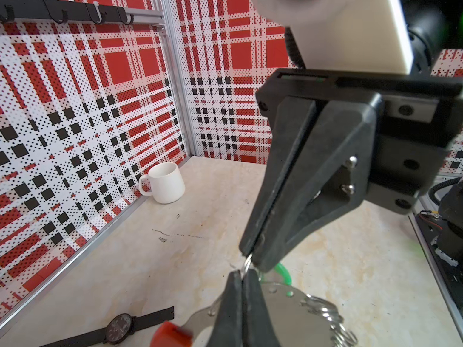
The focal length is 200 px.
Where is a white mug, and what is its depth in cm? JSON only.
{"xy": [165, 179], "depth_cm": 55.6}
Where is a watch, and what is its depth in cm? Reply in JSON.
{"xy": [125, 324], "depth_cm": 33.7}
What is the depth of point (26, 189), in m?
0.408
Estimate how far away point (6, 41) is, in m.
0.348
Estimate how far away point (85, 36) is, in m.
0.462
